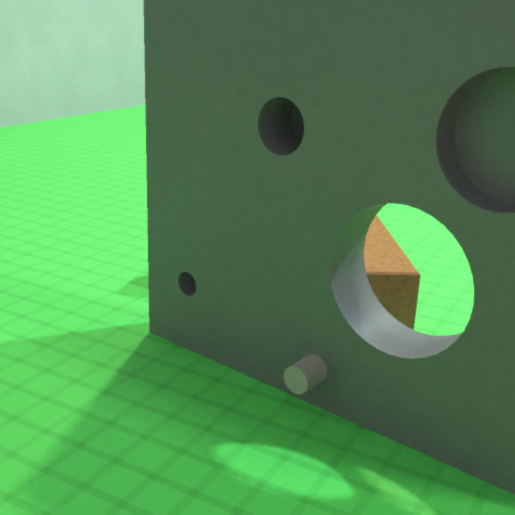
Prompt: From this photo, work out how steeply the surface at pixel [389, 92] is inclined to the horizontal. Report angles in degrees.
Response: 90 deg

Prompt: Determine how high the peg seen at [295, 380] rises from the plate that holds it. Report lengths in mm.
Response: 11 millimeters

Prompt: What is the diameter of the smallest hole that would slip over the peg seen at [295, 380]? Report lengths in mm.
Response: 10 millimeters

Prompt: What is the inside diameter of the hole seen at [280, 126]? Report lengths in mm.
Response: 18 millimeters

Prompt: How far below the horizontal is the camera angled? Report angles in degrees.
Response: 20 deg

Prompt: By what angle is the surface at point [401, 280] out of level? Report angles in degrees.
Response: 90 deg

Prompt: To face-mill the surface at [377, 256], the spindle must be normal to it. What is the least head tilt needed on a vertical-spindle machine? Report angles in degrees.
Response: 0 deg

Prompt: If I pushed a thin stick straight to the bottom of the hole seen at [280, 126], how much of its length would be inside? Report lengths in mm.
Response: 18 millimeters

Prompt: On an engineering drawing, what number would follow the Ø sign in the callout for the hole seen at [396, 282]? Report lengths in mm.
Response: 47 millimeters

